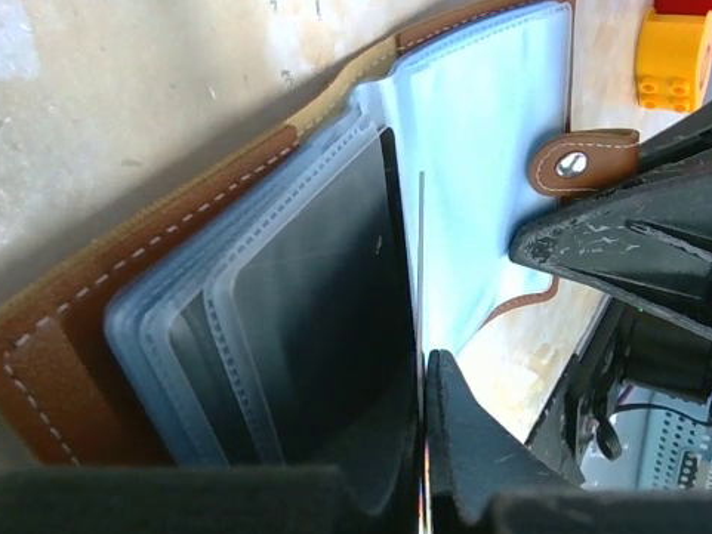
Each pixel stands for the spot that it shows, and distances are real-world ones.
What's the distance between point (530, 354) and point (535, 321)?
0.7 inches
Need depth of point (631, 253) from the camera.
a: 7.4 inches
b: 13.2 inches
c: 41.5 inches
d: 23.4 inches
a
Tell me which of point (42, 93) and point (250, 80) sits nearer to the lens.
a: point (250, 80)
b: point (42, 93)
b
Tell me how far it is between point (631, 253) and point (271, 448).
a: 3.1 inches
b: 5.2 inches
b
